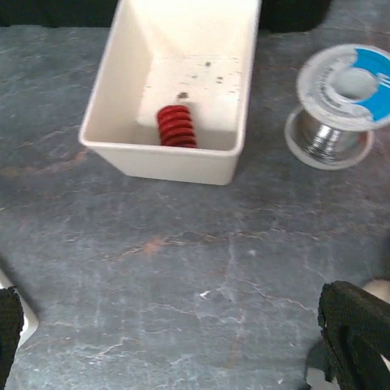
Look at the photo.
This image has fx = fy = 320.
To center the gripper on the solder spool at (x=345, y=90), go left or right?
right
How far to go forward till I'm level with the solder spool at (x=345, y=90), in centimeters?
~13.8 cm
